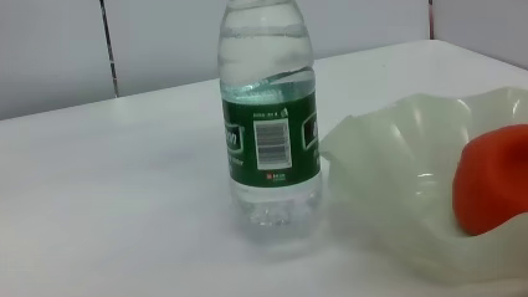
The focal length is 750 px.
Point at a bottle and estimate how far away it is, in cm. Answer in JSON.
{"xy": [266, 56], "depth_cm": 45.9}
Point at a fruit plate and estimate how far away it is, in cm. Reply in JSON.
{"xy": [393, 155], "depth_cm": 54.9}
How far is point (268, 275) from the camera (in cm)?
46.7
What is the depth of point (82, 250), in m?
0.53
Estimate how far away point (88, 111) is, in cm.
83.8
